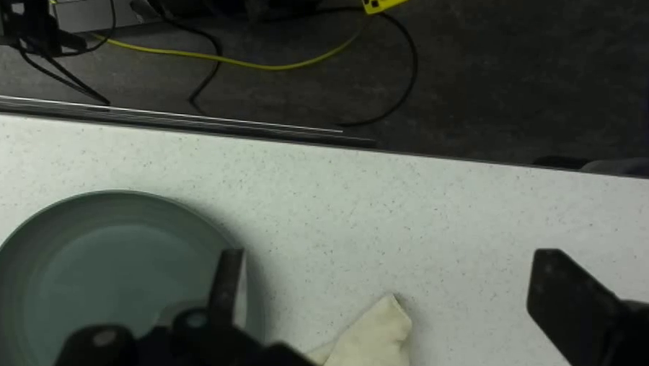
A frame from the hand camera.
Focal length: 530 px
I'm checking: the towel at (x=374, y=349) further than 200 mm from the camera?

Yep.

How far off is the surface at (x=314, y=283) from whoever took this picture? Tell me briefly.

The estimated depth of the surface at (x=314, y=283) from the camera is 50.1 cm.

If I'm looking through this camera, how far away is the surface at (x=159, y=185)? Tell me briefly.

The depth of the surface at (x=159, y=185) is 46.6 cm.

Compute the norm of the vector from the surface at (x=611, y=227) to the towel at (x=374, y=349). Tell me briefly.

distance from the surface at (x=611, y=227) to the towel at (x=374, y=349) is roughly 25.4 cm

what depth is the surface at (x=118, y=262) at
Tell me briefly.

From where the picture was taken, the surface at (x=118, y=262) is about 47.2 cm away.

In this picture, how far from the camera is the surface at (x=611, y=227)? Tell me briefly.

The surface at (x=611, y=227) lies at roughly 52.5 cm from the camera.

